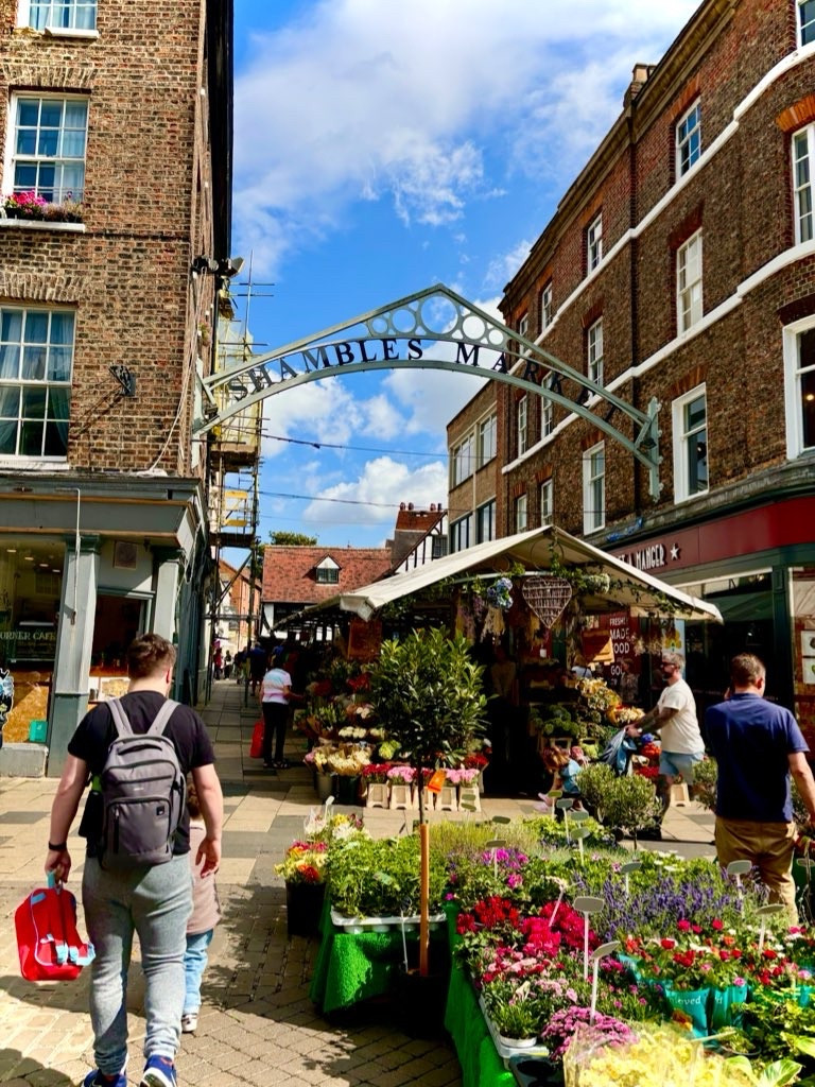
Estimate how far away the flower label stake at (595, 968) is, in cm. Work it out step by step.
Edge pixels: (618, 942), (590, 1022)
Real span ≈ 29.6 cm
Span in pixels = √((618 − 590)² + (1022 − 942)²) = 85 px
Focal length ≈ 850 px
Distance = focal length × real span / span in pixels = 850 × 29.6 / 85 = 296.0 cm
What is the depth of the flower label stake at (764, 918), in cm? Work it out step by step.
Edge pixels: (782, 905), (759, 953)
Real span ≈ 21.6 cm
Span in pixels = √((782 − 759)² + (953 − 905)²) = 53 px
Distance = focal length × real span / span in pixels = 850 × 21.6 / 53 = 346.4 cm
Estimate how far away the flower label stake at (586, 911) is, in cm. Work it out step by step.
Edge pixels: (600, 897), (583, 979)
Real span ≈ 31.5 cm
Span in pixels = √((600 − 583)² + (979 − 897)²) = 84 px
Distance = focal length × real span / span in pixels = 850 × 31.5 / 84 = 318.8 cm
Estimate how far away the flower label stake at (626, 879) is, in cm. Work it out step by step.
Edge pixels: (639, 860), (625, 894)
Real span ≈ 18.1 cm
Span in pixels = √((639 − 625)² + (894 − 860)²) = 37 px
Distance = focal length × real span / span in pixels = 850 × 18.1 / 37 = 415.8 cm
